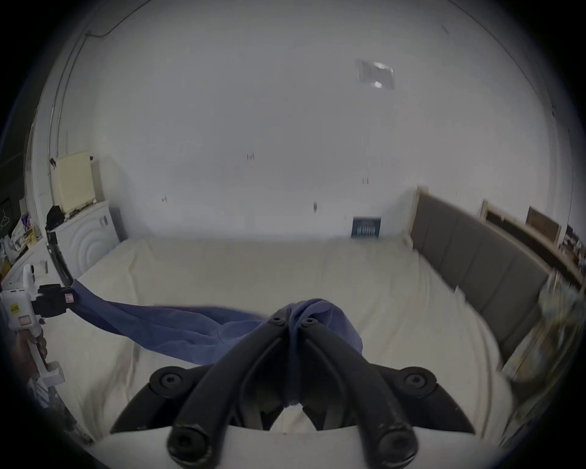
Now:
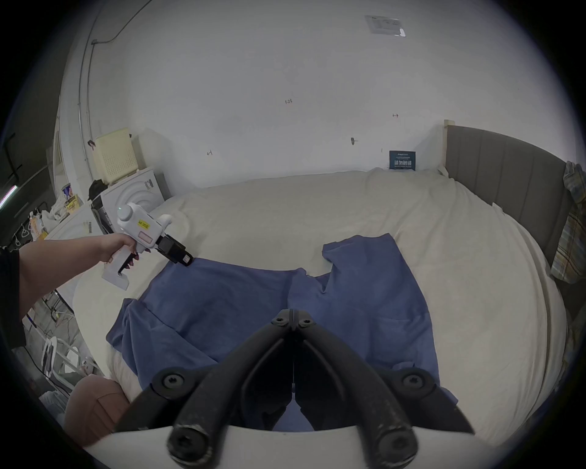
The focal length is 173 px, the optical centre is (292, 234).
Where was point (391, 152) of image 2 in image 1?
[355, 219]
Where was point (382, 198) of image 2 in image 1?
[336, 299]
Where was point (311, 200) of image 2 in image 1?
[261, 297]
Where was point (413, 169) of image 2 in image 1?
[376, 236]
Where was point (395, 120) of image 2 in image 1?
[363, 185]
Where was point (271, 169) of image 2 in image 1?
[226, 229]
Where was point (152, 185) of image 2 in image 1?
[107, 222]
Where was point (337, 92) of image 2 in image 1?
[305, 152]
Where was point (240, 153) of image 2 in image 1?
[194, 206]
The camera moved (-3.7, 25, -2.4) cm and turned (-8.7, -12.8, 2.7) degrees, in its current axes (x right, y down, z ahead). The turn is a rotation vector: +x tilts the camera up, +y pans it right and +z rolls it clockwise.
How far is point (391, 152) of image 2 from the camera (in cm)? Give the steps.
Match in image 1: (355, 219)
Lens distortion: too large to triangulate
Estimated depth ≈ 85.5 cm
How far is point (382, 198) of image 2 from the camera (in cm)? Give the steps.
Match in image 1: (336, 299)
Lens distortion: too large to triangulate
Estimated depth ≈ 54.3 cm
